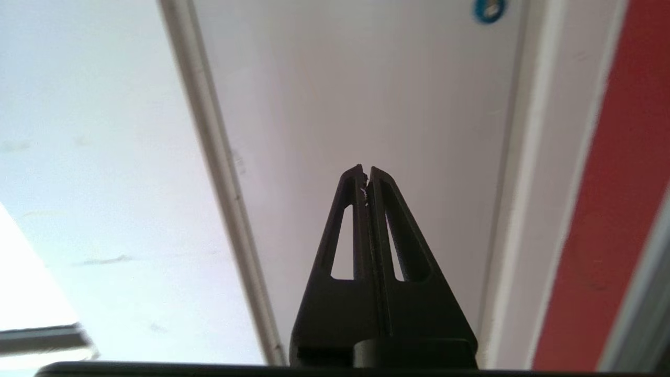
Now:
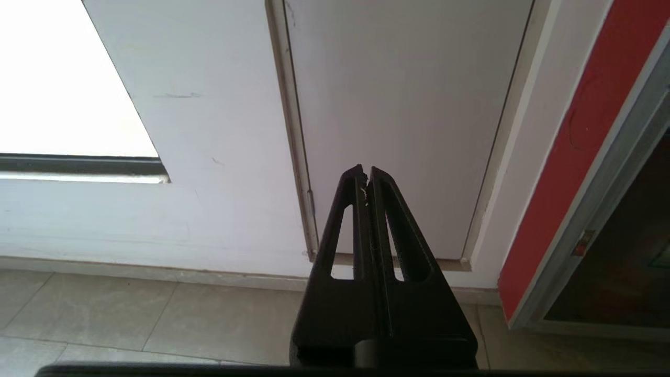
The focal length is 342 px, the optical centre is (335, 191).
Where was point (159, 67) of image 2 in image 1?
[79, 231]
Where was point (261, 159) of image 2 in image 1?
[216, 321]
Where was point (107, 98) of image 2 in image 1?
[15, 263]
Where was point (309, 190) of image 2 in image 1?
[278, 345]
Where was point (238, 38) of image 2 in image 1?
[176, 194]
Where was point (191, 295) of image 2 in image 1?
out of view
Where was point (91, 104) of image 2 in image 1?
out of view
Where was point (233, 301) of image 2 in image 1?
out of view
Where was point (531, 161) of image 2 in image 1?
[534, 291]
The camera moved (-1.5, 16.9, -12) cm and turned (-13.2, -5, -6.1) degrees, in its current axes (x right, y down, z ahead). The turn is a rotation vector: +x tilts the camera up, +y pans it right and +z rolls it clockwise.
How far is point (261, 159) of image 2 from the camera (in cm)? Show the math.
Same point in image 1: (216, 321)
Lens distortion: small
Without the rotation = (216, 321) rotated by (13.2, 5, 6.1) degrees = (246, 224)
Shift in y = 224 - 159 = 65 px
Pixels from centre = 224 - 191 = 33 px
Depth = (focal length * move down - pixels from centre * move ahead) / shift = (342 * 16.9 - 33 * (-12)) / 65 = (5779.8 - (-396)) / 65 = 6175.8 / 65 = 95.0 cm
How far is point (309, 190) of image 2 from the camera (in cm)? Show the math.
Same point in image 1: (278, 345)
Lens distortion: small
Without the rotation = (278, 345) rotated by (13.2, 5, 6.1) degrees = (301, 252)
Shift in y = 252 - 190 = 62 px
Pixels from centre = 252 - 191 = 61 px
Depth = (focal length * move down - pixels from centre * move ahead) / shift = (342 * 16.9 - 61 * (-12)) / 62 = (5779.8 - (-732)) / 62 = 6511.8 / 62 = 105.0 cm
